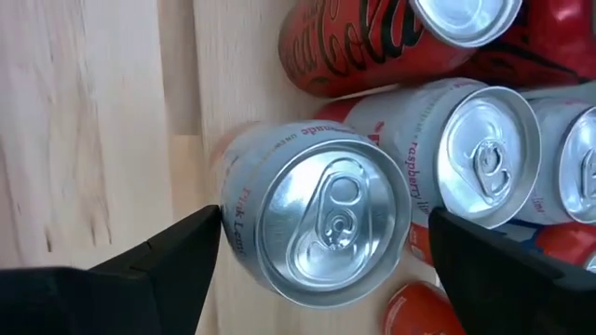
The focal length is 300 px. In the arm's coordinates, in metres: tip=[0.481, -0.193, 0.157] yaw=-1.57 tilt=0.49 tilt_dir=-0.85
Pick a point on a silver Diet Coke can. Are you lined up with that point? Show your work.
Silver Diet Coke can: at (453, 127)
Going straight down, the gripper lands at: (328, 219)
Gap right in the image ≈ 0.039 m
Gap up in the image ≈ 0.033 m
Image right, in the arm's axes = (cos(yaw), sin(yaw)) = (cos(-1.57), sin(-1.57)) = (0.001, -1.000)
Image up, in the arm's axes = (-sin(yaw), cos(yaw)) = (1.000, 0.001)
Move = gap right × image right + gap up × image up = 0.039 × (0.001, -1.000) + 0.033 × (1.000, 0.001) = (0.033, -0.039) m
Goal = tip + move = (0.481, -0.193) + (0.033, -0.039) = (0.514, -0.232) m
Length of the move = √(0.033² + (-0.039)²) = 0.051 m
Lined up (within 0.02 m)? 0.051 ≥ 0.02, so no
